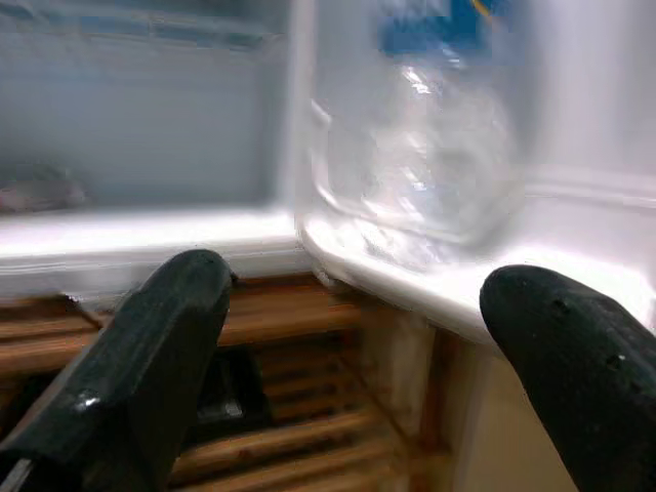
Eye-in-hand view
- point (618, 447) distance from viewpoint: 6.2 cm.
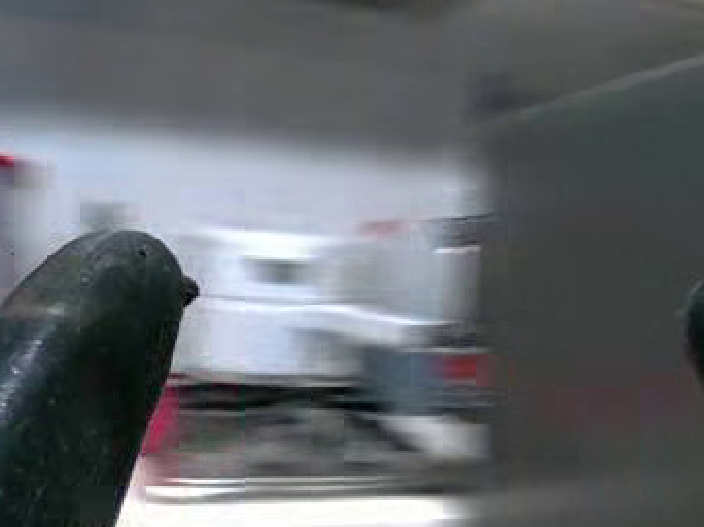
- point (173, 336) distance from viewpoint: 10.1 cm.
